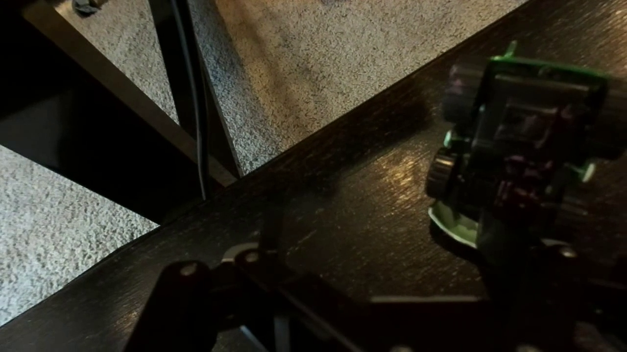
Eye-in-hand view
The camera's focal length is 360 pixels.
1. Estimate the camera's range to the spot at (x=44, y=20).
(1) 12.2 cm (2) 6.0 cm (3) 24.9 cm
(3) 24.9 cm
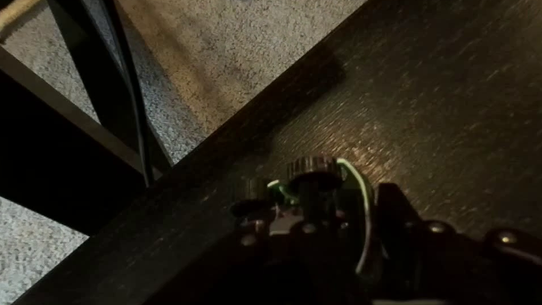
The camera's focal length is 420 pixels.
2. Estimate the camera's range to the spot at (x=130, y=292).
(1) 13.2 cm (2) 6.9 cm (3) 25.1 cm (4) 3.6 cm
(3) 25.1 cm
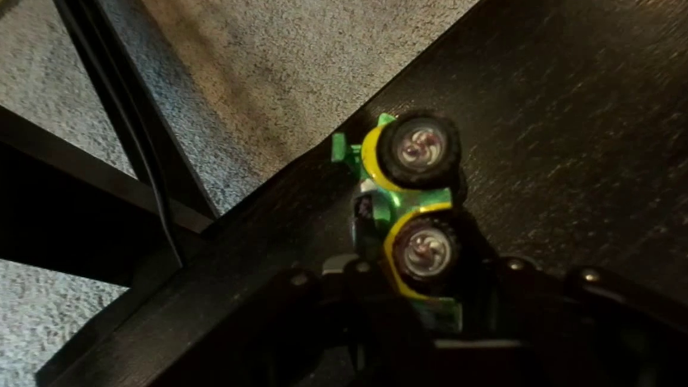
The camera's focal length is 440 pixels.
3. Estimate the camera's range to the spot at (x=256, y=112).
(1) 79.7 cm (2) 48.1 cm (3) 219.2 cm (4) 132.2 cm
(1) 79.7 cm
